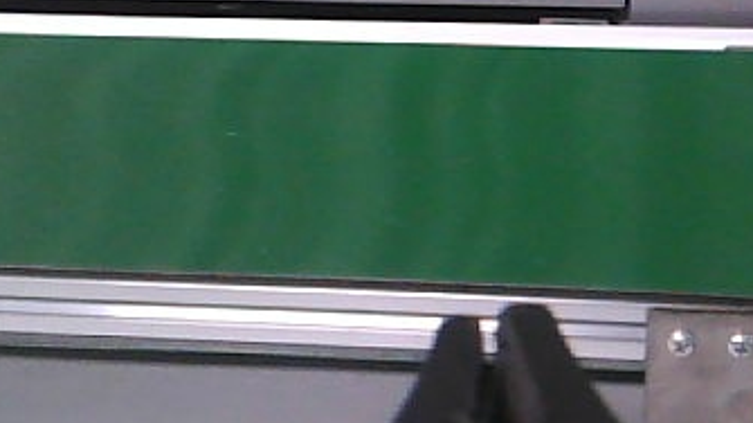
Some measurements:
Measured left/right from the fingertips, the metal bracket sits 5.6 centimeters right.
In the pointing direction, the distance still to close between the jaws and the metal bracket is 15.7 centimeters.
